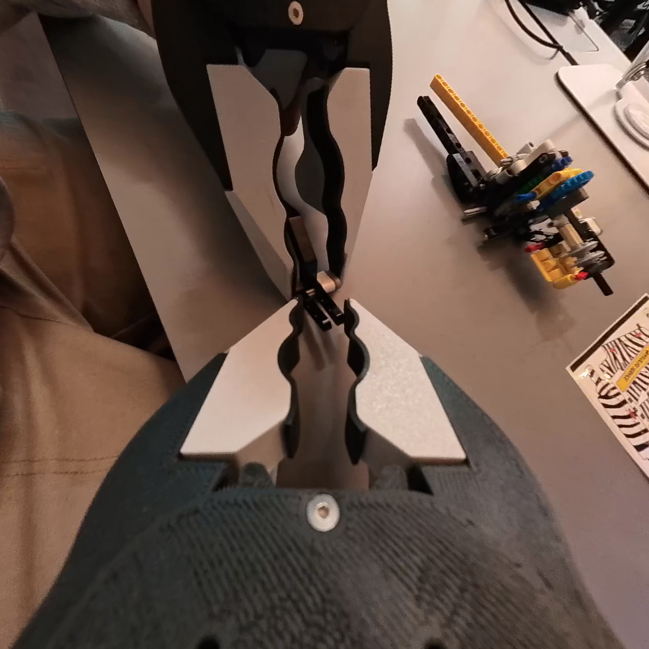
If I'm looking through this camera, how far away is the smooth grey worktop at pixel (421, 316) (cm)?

That's 18.3 cm.

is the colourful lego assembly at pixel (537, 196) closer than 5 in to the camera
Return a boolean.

False

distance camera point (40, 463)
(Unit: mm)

Approximately 138 mm.

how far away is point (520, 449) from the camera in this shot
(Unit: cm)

About 17.0 cm from the camera.

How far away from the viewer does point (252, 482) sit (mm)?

57 mm or so.

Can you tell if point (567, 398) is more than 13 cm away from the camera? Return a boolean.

True

